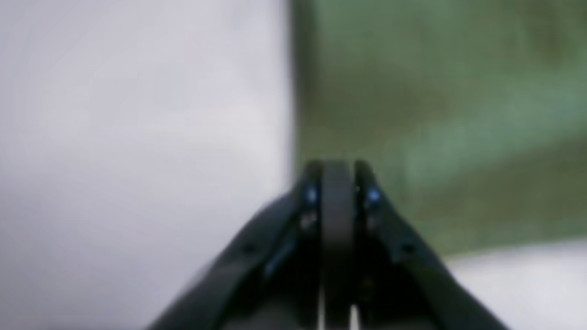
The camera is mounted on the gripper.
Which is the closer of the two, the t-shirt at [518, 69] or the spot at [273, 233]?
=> The spot at [273, 233].
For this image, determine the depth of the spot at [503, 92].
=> 0.157 m.
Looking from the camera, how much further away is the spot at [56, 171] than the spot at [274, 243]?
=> 0.040 m.
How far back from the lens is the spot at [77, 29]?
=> 0.134 m.
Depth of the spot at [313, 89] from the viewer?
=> 0.144 m.
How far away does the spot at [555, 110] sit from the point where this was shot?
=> 0.157 m.
